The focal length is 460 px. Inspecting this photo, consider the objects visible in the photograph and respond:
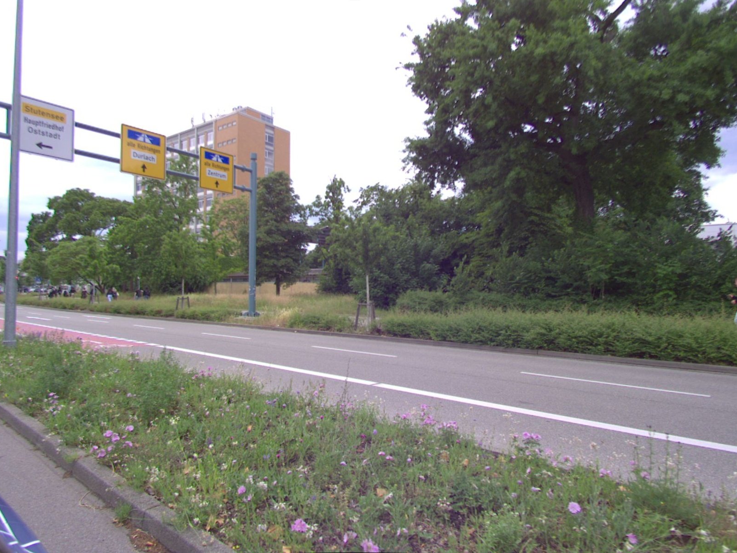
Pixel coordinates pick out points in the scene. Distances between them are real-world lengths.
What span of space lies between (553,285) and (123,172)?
1712 centimetres

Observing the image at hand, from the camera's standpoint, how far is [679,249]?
16.7m

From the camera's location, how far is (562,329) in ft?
38.3

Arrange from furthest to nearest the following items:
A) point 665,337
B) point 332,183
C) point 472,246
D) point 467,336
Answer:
1. point 332,183
2. point 472,246
3. point 467,336
4. point 665,337

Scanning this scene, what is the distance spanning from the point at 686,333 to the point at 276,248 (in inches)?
1226

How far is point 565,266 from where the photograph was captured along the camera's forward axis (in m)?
17.9

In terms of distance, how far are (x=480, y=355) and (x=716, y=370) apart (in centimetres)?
467

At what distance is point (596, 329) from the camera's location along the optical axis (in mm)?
11117

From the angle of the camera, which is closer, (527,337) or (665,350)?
(665,350)

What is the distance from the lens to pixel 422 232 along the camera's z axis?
32.5m

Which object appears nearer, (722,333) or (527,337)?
(722,333)

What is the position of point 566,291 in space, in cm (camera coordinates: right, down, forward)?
(785, 59, 1844)

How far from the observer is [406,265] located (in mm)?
27754

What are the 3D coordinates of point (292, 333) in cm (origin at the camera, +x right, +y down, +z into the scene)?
(-295, 214, 1770)

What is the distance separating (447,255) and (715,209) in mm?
19058

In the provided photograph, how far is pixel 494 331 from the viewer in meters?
12.8

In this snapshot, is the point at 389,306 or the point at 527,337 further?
the point at 389,306

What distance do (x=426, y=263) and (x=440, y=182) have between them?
536 centimetres

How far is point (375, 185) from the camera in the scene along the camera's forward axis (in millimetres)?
34305

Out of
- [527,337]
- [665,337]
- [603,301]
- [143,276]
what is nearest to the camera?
[665,337]

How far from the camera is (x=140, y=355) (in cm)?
1006

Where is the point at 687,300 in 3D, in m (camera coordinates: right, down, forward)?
(10.77, 0.78, 15.83)

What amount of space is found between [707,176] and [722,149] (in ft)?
71.0
